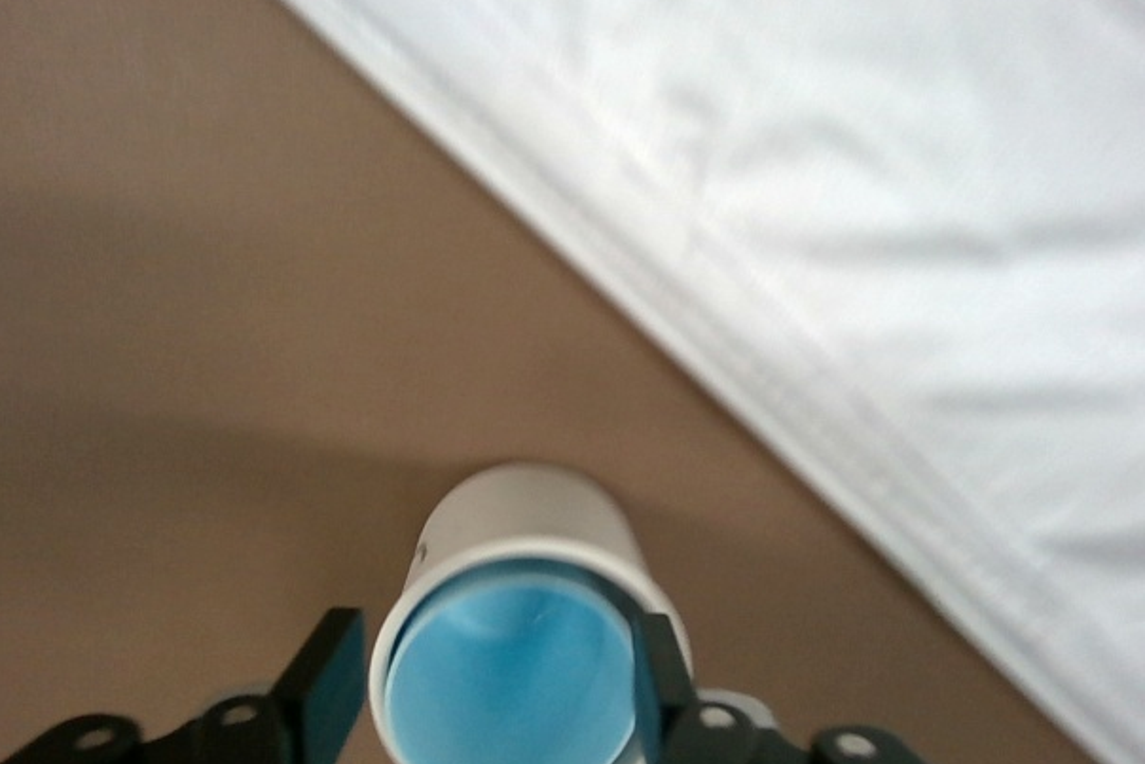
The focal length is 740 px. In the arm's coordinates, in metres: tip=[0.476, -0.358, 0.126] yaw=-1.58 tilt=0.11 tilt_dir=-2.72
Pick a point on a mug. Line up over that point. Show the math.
Mug: pixel (522, 509)
Going straight down, the gripper lands at: (500, 570)
Offset right in the picture: about 0.007 m
Offset up in the picture: about 0.008 m
Picture right, in the arm's axes = (cos(yaw), sin(yaw)) = (cos(-1.58), sin(-1.58)) = (-0.009, -1.000)
Picture up, in the arm's axes = (-sin(yaw), cos(yaw)) = (1.000, -0.009)
Move = offset right * picture right + offset up * picture up = 0.007 * (-0.009, -1.000) + 0.008 * (1.000, -0.009) = (0.008, -0.007) m
Target = tip + move = (0.476, -0.358) + (0.008, -0.007) = (0.484, -0.365) m
Length of the move = sqrt(0.008^2 + (-0.007)^2) = 0.011 m
Lined up to begin with (within 0.02 m)? 0.011 < 0.02, so yes
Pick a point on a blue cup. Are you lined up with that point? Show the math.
Blue cup: pixel (501, 696)
Going straight down, the gripper lands at: (500, 570)
Offset right in the picture: about -0.002 m
Offset up in the picture: about -0.064 m
Picture right, in the arm's axes = (cos(yaw), sin(yaw)) = (cos(-1.58), sin(-1.58)) = (-0.009, -1.000)
Picture up, in the arm's axes = (-sin(yaw), cos(yaw)) = (1.000, -0.009)
Move = offset right * picture right + offset up * picture up = -0.002 * (-0.009, -1.000) + (-0.064) * (1.000, -0.009) = (-0.064, 0.003) m
Target = tip + move = (0.476, -0.358) + (-0.064, 0.003) = (0.412, -0.355) m
Length of the move = sqrt((-0.064)^2 + 0.003^2) = 0.064 m
Lined up (within 0.02 m)? 0.064 >= 0.02, so no
